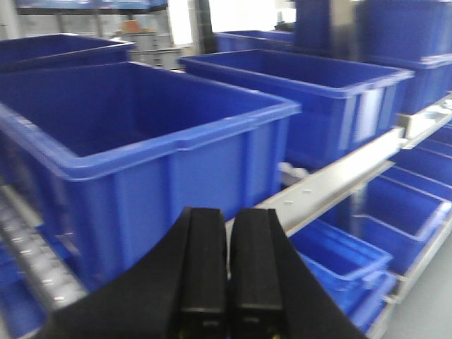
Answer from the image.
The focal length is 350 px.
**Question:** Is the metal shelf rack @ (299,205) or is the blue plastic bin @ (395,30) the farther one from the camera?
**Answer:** the blue plastic bin

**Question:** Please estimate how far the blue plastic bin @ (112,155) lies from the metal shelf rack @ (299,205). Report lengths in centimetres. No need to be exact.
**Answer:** 40 cm

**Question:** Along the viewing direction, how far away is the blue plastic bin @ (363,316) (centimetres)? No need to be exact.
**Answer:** 87 cm

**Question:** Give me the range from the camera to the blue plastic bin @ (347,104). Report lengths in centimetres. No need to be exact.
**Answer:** 68 cm

